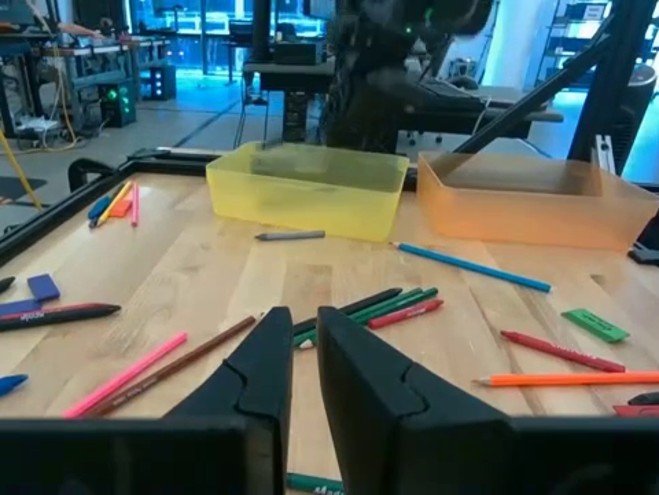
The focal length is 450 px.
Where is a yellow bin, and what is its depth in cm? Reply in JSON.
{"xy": [295, 186], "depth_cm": 55.7}
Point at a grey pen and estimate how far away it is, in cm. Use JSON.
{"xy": [275, 235], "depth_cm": 54.5}
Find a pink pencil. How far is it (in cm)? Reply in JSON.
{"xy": [121, 378], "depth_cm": 32.0}
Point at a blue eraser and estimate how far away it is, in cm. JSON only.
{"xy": [43, 286], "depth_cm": 42.6}
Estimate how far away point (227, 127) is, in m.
4.928
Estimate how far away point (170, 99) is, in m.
5.923
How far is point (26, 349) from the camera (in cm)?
35.2
